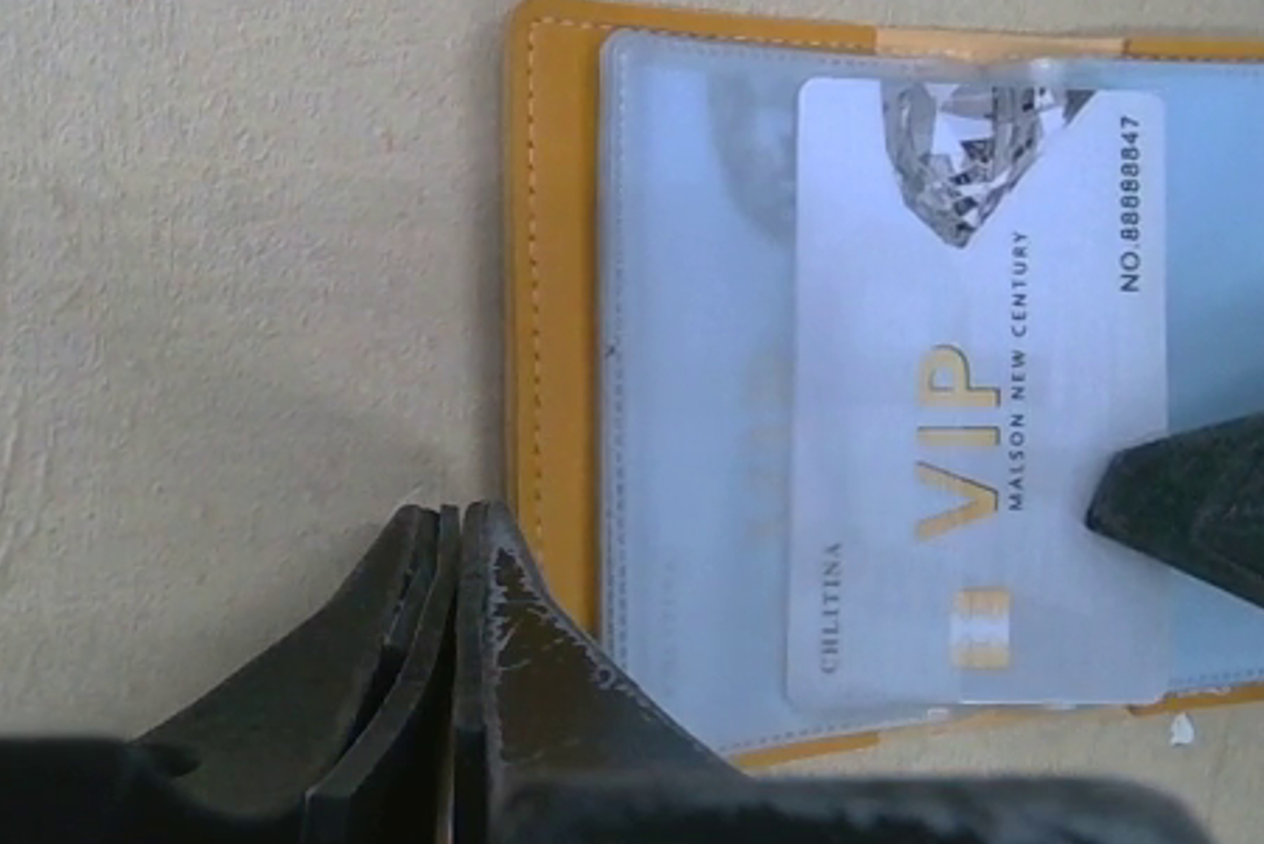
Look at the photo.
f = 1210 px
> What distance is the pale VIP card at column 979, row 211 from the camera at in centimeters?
16.5
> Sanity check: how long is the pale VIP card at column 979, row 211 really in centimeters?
8.5
